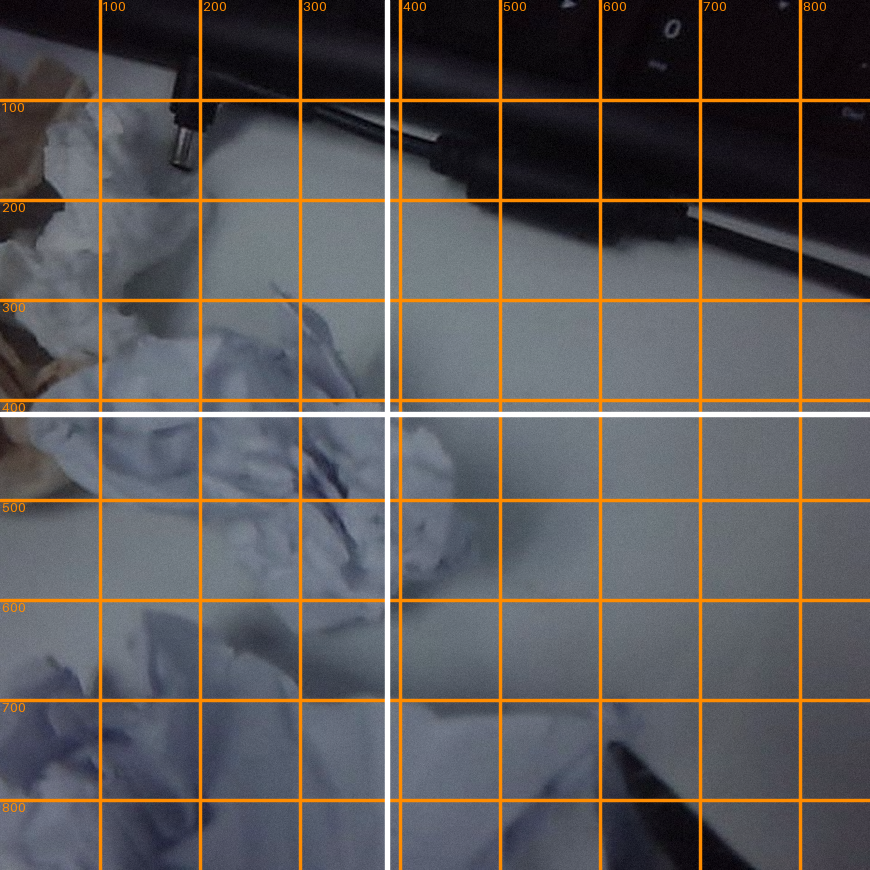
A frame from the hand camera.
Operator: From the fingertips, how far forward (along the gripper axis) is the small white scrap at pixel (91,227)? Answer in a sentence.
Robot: In the gripper's forward direction, the gap from the tips to the small white scrap at pixel (91,227) measures 0.124 metres.
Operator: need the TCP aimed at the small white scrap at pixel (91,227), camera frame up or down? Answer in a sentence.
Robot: To line up on the small white scrap at pixel (91,227), the camera view shows the gripper should go up.
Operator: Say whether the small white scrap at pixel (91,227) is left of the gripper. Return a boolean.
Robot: true
